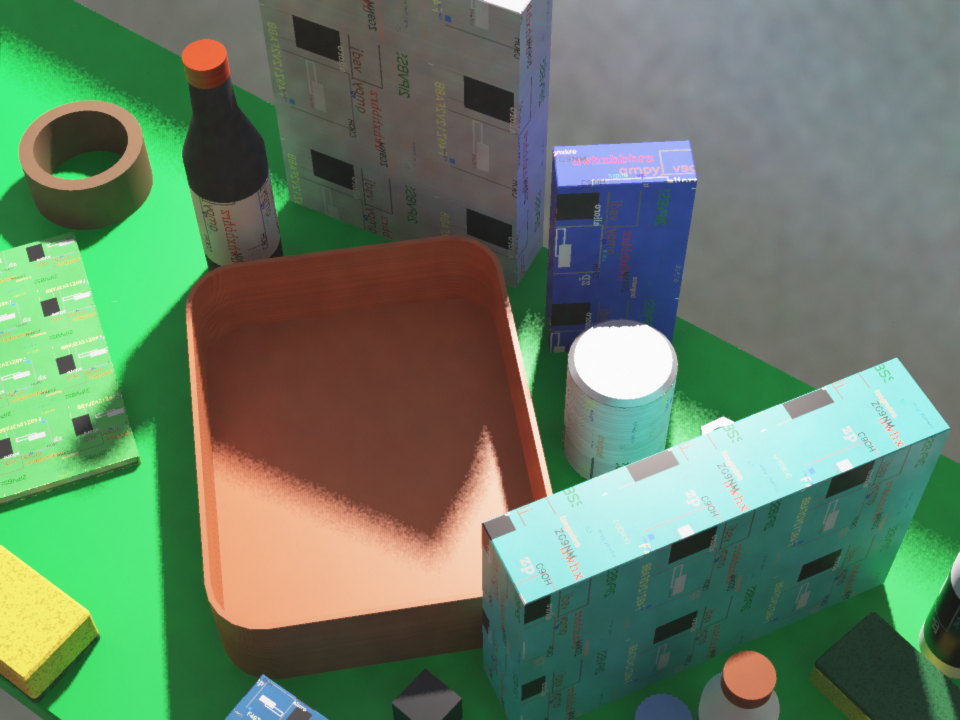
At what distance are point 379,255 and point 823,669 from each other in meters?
0.435

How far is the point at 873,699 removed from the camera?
3.256 ft

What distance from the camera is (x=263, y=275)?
1.159 metres

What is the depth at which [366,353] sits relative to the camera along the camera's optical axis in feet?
3.895

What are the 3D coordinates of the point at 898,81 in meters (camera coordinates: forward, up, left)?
(1.186, 0.212, -0.318)

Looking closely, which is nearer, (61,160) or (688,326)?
(688,326)

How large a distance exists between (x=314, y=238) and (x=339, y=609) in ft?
1.099

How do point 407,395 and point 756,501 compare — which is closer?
point 756,501

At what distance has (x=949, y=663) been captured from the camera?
1019 mm

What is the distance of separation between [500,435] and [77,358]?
0.326 meters

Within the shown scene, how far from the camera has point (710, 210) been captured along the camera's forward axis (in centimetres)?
142.2

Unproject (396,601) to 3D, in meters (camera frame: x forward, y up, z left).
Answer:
(1.064, -0.165, 0.057)

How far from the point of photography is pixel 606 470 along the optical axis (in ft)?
3.603

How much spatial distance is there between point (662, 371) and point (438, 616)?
221 mm

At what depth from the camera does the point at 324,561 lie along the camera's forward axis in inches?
42.63

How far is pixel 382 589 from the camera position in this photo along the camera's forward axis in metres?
1.070

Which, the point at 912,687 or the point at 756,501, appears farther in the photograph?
the point at 912,687
